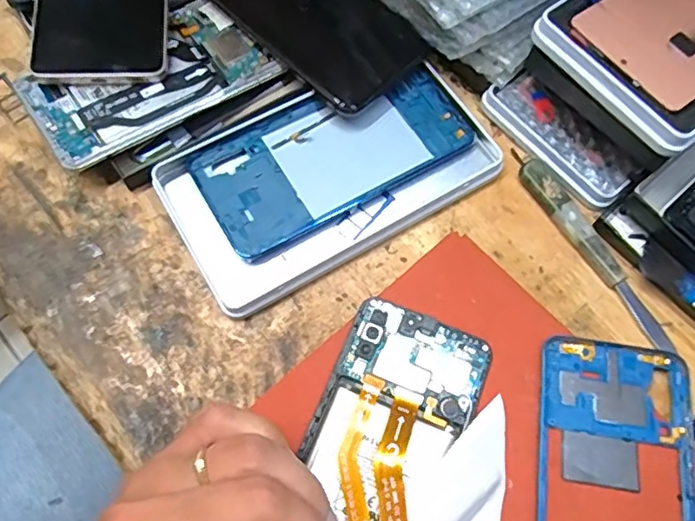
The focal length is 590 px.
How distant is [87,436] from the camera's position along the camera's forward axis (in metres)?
0.346

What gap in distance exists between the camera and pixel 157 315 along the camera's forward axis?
0.311 metres

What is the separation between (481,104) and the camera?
14.26 inches

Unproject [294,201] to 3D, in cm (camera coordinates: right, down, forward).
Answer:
(-3.0, -3.4, 33.3)

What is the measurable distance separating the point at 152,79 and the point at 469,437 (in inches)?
10.24

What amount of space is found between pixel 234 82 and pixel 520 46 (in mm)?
169

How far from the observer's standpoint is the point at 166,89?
1.113 ft

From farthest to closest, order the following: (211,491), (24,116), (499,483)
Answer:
(24,116) > (499,483) > (211,491)

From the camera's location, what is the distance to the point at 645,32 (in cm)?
29.9

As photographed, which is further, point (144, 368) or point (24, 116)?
point (24, 116)

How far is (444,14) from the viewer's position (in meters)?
0.313

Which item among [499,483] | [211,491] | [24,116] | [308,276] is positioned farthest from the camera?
[24,116]

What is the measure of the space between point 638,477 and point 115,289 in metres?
0.281

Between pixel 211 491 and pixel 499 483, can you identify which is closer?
pixel 211 491

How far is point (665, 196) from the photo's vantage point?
325 millimetres

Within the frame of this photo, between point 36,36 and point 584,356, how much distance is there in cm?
35.2

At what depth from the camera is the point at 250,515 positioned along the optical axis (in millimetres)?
203

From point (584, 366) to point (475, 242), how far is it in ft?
0.284

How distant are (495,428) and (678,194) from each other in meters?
0.165

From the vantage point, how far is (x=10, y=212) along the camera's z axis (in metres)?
0.328

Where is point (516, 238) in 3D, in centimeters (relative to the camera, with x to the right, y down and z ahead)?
(9.6, -1.3, 33.5)

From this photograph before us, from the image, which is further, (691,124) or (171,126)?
(171,126)

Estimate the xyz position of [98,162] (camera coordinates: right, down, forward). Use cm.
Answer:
(-13.7, -5.4, 32.3)
